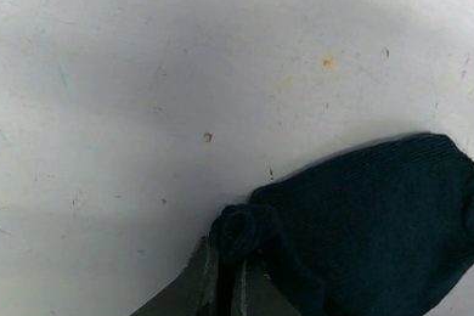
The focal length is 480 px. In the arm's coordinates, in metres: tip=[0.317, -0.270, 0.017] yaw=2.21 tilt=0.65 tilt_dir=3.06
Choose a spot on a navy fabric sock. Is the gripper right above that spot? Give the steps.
Navy fabric sock: at (366, 236)
Spot straight below the gripper: (223, 239)
Offset right in the image: about 0.047 m
Offset up in the image: about -0.004 m
Image right, in the arm's axes = (cos(yaw), sin(yaw)) = (cos(2.21), sin(2.21)) = (-0.597, 0.803)
Image up, in the arm's axes = (-sin(yaw), cos(yaw)) = (-0.803, -0.597)
Move = offset right * image right + offset up * image up = 0.047 * (-0.597, 0.803) + (-0.004) * (-0.803, -0.597) = (-0.025, 0.040) m
Goal = tip + move = (0.317, -0.270) + (-0.025, 0.040) = (0.292, -0.230) m
Distance to move = sqrt((-0.025)^2 + 0.040^2) = 0.047 m
Lined up (within 0.02 m)? 0.047 >= 0.02, so no
